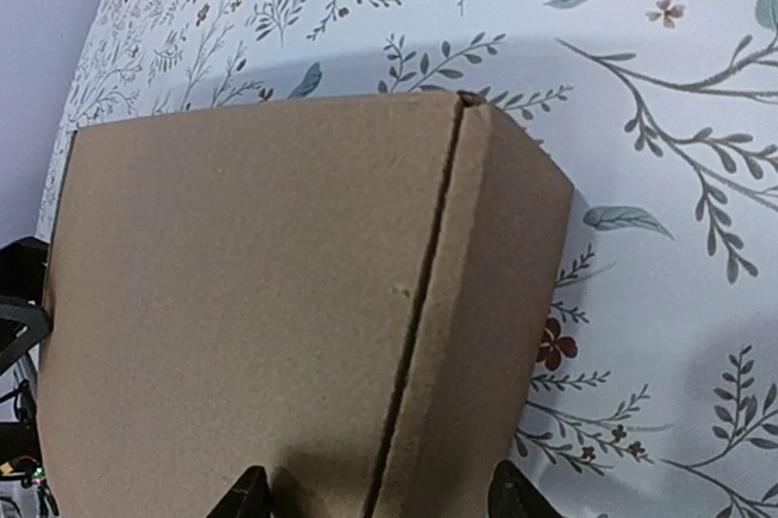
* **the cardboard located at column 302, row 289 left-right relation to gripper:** left
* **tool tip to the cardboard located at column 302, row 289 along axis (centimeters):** 2.0
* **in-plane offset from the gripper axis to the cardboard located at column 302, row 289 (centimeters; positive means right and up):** (-1.5, 3.8)
